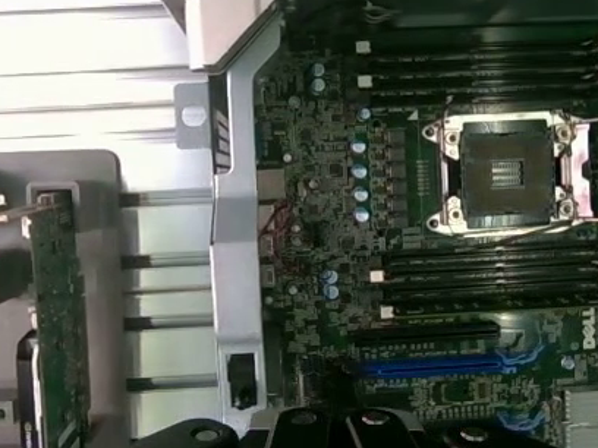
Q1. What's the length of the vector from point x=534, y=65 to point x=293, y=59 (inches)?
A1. Approximately 5.8 inches.

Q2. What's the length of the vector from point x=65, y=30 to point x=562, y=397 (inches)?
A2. Approximately 15.4 inches.

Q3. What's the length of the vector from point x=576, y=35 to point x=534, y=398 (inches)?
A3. Approximately 9.0 inches.

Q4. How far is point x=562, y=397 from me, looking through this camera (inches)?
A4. 14.4 inches or so.

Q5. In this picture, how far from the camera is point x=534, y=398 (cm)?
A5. 36.5 centimeters.

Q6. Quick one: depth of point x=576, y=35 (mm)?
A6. Depth: 345 millimeters.

